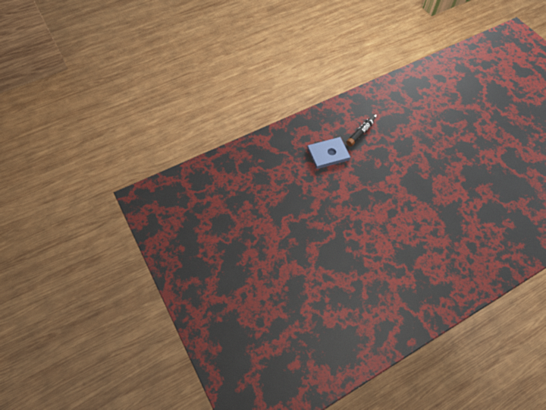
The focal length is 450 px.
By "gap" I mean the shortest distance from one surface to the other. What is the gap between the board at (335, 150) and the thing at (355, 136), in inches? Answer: 0.4 in
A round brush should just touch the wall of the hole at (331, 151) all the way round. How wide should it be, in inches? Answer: 0.8 in
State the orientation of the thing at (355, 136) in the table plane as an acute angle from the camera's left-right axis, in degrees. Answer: 50°
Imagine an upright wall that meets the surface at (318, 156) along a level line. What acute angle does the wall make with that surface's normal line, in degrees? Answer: 1°
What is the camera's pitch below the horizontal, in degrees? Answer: 60°
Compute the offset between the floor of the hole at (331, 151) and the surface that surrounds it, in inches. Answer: 0.4 in
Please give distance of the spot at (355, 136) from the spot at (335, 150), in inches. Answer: 2.5 in
